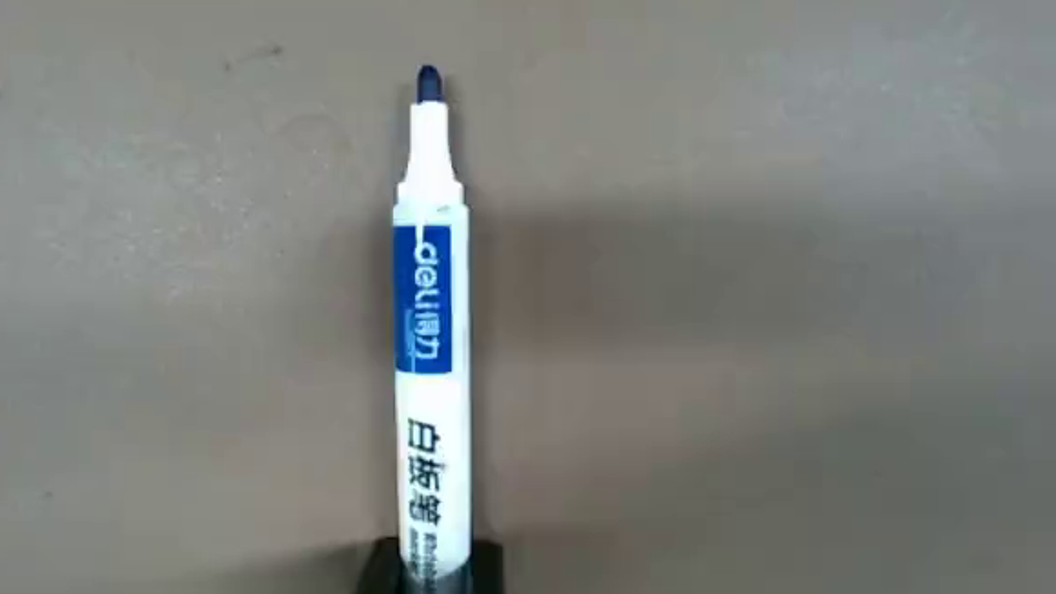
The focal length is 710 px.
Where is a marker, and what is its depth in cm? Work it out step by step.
Position in the image: (430, 215)
Endpoints: (395, 403), (468, 402)
Apparent span = √((468 - 395)² + (403 - 402)²) = 73 px
Physical span ≈ 1.4 cm
Depth = focal length · physical span / apparent span = 710 · 1.4 / 73 = 13.6 cm
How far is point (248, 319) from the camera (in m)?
0.15
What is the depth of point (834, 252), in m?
0.15
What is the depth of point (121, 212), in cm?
14.3
